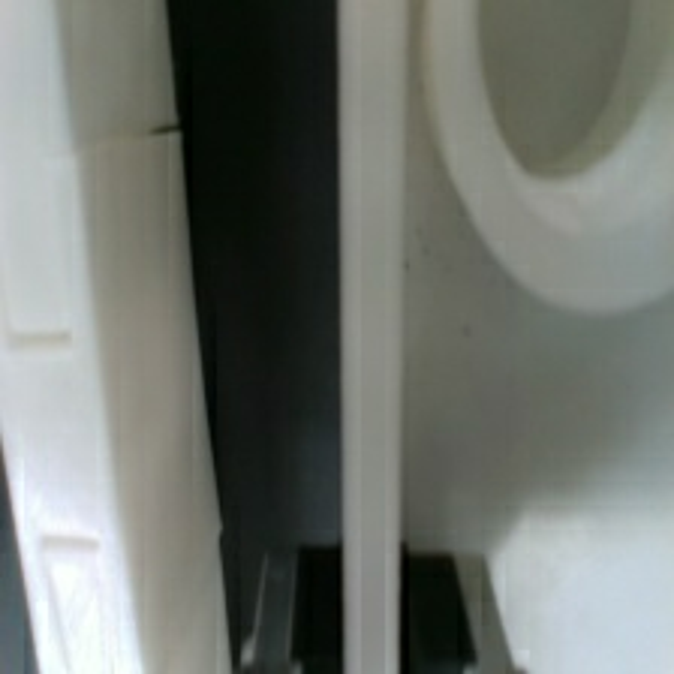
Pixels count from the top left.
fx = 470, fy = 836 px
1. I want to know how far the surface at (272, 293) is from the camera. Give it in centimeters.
9.7 centimeters
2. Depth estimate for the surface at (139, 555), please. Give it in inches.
3.3 inches
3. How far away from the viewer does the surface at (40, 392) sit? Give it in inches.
3.1 inches
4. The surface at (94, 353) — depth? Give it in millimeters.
76 millimeters
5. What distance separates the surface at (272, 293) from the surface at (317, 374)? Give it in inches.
0.5 inches
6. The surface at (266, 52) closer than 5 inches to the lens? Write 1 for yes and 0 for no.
1
